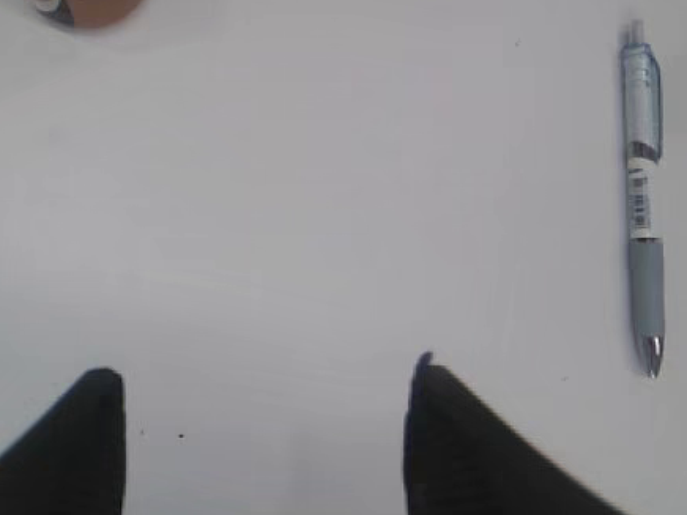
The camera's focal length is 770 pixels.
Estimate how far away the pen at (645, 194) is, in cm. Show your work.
Physical size ~ 15.1 cm
Opposite edges: (639, 21), (653, 376)
Size in pixels = sqrt((653 - 639)**2 + (376 - 21)**2) = 355 px
Depth = focal length * physical size / size in pixels = 770 * 15.1 / 355 = 32.8 cm
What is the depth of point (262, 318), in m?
0.312
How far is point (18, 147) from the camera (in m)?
0.315
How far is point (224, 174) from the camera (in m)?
0.320
